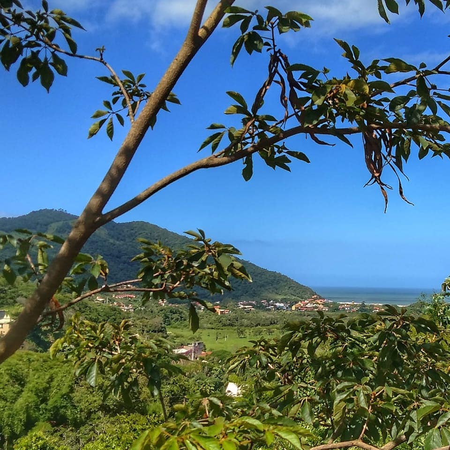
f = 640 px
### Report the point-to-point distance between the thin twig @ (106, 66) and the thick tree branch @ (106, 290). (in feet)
Between the thin twig @ (106, 66) and the thick tree branch @ (106, 290), the distance is 3.5 ft.

